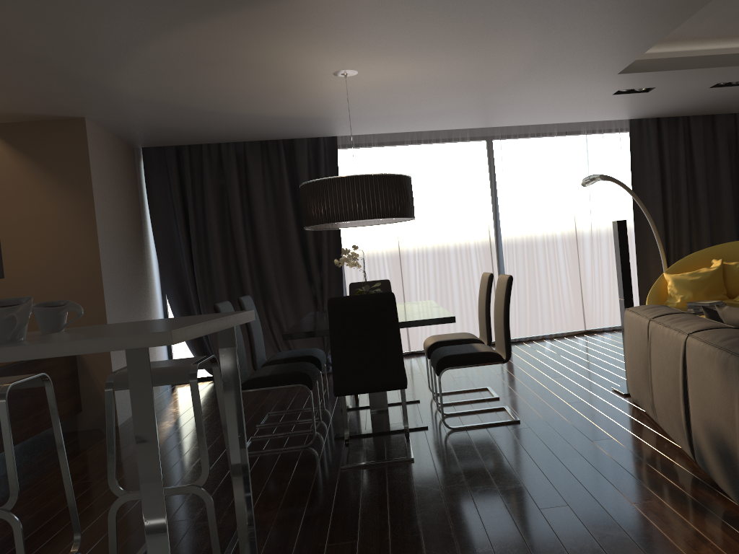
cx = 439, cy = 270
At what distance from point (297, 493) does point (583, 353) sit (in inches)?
154

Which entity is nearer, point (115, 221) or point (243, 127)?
point (115, 221)

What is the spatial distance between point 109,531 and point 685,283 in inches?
207

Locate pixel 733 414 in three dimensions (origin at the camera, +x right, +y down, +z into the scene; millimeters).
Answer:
(1123, 549, 2424)

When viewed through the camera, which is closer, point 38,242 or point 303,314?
point 38,242

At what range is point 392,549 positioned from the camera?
8.23 ft

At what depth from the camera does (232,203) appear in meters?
6.73

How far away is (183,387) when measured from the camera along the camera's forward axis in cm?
672

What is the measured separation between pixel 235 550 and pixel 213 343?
4.31 meters

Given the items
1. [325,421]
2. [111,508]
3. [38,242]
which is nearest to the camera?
[111,508]

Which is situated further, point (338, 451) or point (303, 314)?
point (303, 314)

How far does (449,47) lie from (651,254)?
173 inches

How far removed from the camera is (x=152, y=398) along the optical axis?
178 cm

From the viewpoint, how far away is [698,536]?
7.81 ft

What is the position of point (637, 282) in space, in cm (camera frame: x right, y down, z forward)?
(248, 15, 795)

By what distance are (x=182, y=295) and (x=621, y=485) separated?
17.5 ft

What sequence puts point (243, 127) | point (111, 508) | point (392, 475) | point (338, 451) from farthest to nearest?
point (243, 127)
point (338, 451)
point (392, 475)
point (111, 508)

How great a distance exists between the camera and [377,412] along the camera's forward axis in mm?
4182

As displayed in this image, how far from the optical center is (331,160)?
7.05 meters

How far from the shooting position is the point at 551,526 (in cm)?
257

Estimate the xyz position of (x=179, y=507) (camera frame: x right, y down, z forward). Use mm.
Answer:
(-1307, 1190, 3188)

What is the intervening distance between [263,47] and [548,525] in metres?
3.11

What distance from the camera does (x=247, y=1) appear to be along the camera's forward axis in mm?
3189
